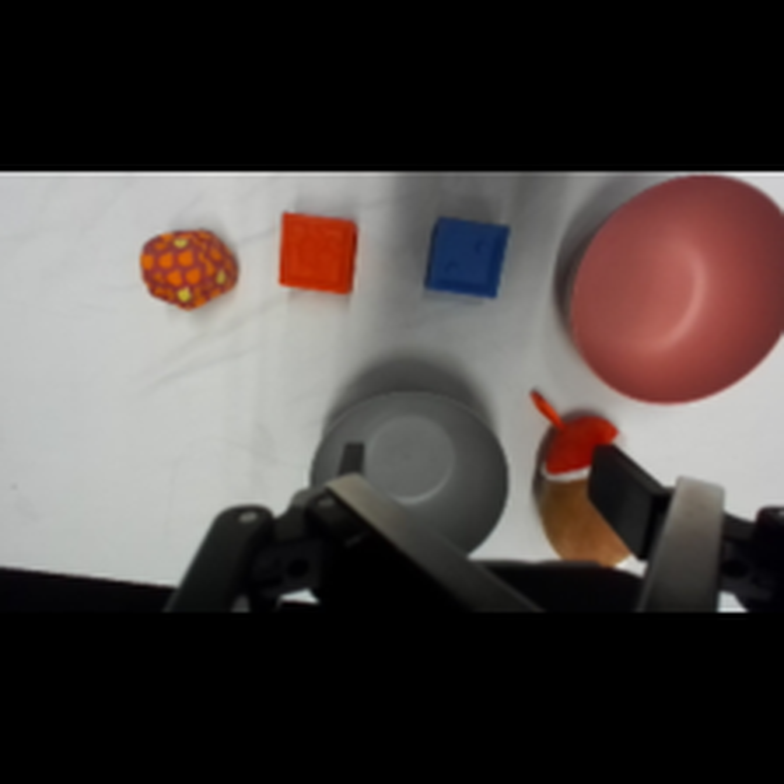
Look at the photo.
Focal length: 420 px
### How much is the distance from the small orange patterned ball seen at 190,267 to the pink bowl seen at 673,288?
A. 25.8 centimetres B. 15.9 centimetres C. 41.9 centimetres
C

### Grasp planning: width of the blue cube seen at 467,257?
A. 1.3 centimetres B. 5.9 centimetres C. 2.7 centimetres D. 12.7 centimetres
B

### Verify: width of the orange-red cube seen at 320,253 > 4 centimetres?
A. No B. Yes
B

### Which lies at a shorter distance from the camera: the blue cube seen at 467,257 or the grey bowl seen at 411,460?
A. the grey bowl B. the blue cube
B

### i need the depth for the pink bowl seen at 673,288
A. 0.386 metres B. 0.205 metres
A

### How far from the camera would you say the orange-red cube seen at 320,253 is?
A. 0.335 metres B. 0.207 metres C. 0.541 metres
A

